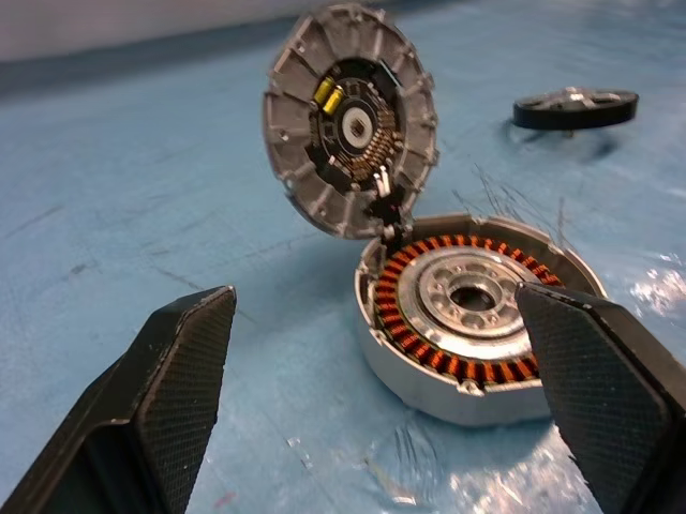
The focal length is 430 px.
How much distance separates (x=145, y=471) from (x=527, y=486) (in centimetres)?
13.0

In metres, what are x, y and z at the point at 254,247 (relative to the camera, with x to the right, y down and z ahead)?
(-0.049, -0.008, 0.240)

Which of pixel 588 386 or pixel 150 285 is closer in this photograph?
pixel 588 386

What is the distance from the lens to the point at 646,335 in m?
0.07

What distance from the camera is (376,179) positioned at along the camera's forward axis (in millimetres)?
192

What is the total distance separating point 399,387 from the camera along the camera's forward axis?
159mm

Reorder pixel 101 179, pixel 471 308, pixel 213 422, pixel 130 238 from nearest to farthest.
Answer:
pixel 213 422 < pixel 471 308 < pixel 130 238 < pixel 101 179

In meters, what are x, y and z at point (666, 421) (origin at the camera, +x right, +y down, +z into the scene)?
(0.046, 0.023, 0.060)

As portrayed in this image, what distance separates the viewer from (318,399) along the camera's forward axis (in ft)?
0.56

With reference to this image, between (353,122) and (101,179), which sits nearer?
(353,122)

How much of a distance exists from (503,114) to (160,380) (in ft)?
1.25

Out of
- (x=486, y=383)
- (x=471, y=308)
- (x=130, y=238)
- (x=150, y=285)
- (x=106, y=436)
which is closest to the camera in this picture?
(x=106, y=436)

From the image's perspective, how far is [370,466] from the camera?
14.9cm

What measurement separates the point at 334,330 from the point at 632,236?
184mm

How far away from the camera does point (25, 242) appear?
0.25 m

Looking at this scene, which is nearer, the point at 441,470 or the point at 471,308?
the point at 441,470

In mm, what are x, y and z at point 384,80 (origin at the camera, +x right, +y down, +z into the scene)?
(18, -80, 187)

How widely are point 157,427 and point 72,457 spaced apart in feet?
0.04

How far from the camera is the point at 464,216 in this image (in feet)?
0.66

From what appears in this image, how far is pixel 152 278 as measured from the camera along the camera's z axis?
0.22m

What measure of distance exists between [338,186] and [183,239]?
4.50 inches

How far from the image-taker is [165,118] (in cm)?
37.4

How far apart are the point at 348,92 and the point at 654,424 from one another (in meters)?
0.16
